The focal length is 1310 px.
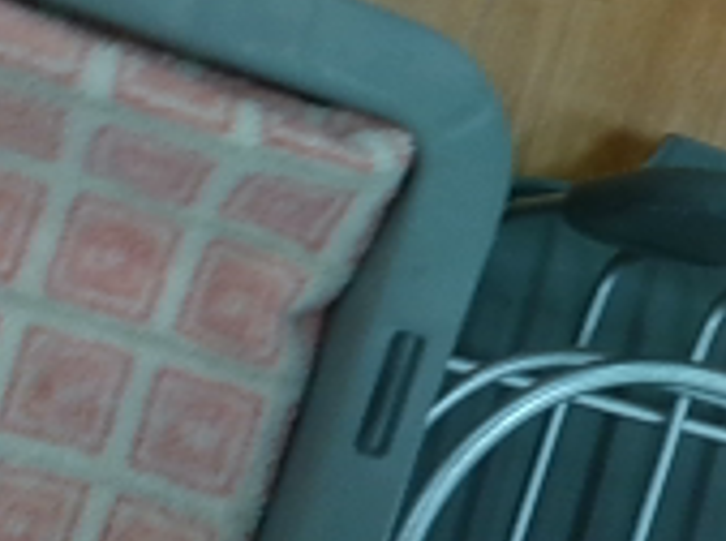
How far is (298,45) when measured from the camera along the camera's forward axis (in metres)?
0.20

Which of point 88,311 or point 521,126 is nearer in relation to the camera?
point 88,311

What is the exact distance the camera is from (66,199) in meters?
0.22

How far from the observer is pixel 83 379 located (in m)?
0.22

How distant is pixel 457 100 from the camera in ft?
0.69

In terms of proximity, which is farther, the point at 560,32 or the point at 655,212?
the point at 560,32

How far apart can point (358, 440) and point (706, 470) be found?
151 mm

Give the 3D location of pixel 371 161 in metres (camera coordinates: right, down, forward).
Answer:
(0.001, -0.017, 0.204)

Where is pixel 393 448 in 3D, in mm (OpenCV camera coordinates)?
(5, 29, 216)

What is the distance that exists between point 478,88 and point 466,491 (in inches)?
5.26

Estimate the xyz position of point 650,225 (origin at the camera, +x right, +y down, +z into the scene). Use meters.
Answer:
(0.050, -0.008, 0.227)

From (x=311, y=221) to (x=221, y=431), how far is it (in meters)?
0.04

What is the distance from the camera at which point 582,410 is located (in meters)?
0.32

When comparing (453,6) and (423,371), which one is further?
(453,6)

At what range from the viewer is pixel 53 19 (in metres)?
0.20

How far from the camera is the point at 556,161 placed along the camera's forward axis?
1.121ft

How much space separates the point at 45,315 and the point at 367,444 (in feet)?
0.18

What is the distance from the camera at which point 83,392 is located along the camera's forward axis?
0.723 ft

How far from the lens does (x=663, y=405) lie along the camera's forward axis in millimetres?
317

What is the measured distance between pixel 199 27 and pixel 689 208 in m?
0.08

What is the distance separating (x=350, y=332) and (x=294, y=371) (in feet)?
0.04
